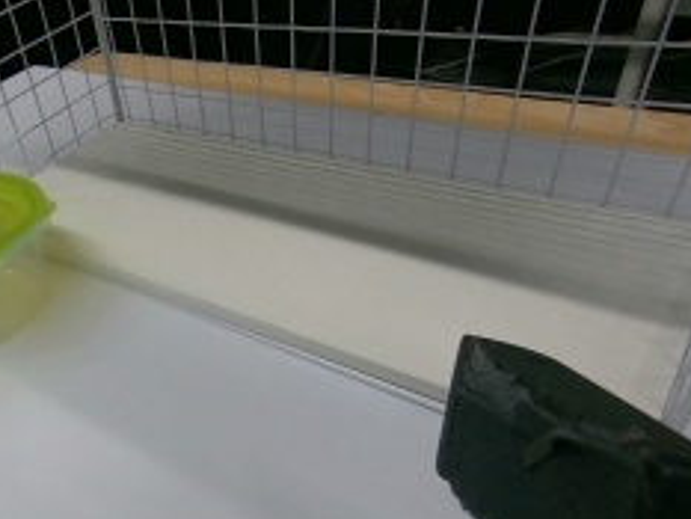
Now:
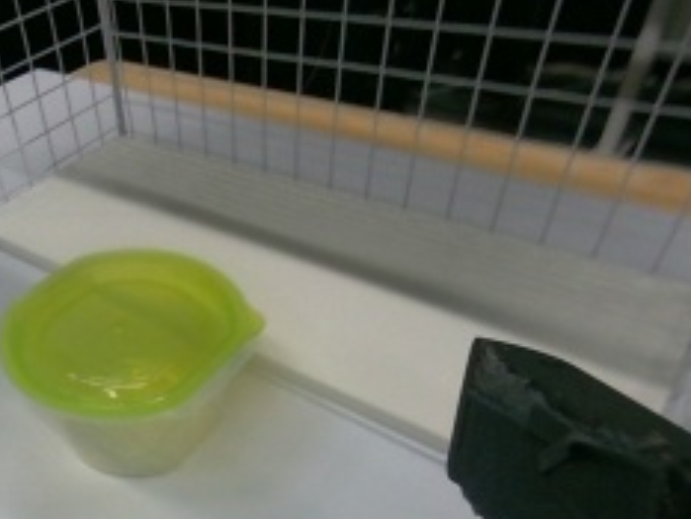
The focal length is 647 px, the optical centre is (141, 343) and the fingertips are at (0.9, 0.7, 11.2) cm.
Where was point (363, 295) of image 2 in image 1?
[365, 258]
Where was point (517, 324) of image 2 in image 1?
[526, 276]
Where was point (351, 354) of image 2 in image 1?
[354, 316]
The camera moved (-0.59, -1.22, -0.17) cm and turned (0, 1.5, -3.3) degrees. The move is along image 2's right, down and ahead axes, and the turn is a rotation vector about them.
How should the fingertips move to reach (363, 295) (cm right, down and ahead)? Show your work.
Same point in image 1: (365, 258)
Lens distortion: small
Corrected for the turn = (365, 258) rotated by (0, -1.5, 3.3) degrees = (351, 271)
Shift in y = 271 - 295 = -24 px
Pixels from centre = 271 - 343 = -72 px
Depth = (focal length · move down - pixels from centre · move ahead) / shift = (647 · (-1.22) - (-72) · (-0.17)) / (-24) = (-789.34 - 12.24) / (-24) = -801.58 / (-24) = 33.4 cm
Right of the camera = (x - centre x) · depth / focal length = (363 - 141) · 33.4 / 647 = 11.5 cm
Down from the camera = (y - centre y) · depth / focal length = (295 - 343) · 33.4 / 647 = -2.5 cm
Offset = (right, down, depth) - fingertips = (11.5, -2.5, 33.4) - (0.9, 0.7, 11.2) = (10.6, -3.2, 22.2) cm
Would closing now pinch that exact spot? no
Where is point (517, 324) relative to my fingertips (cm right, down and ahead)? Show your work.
Same point in image 1: (526, 276)
Lens distortion: small
Corrected for the turn = (526, 276) rotated by (0, -1.5, 3.3) degrees = (507, 298)
Shift in y = 298 - 324 = -26 px
Pixels from centre = 298 - 343 = -45 px
Depth = (focal length · move down - pixels from centre · move ahead) / shift = (647 · (-1.22) - (-45) · (-0.17)) / (-26) = (-789.34 - 7.65) / (-26) = -796.99 / (-26) = 30.7 cm
Right of the camera ≈ 18.0 cm
Down from the camera ≈ -0.9 cm
Offset = (right, down, depth) - fingertips = (18.0, -0.9, 30.7) - (0.9, 0.7, 11.2) = (17.1, -1.6, 19.5) cm
Would closing now pinch that exact spot? no
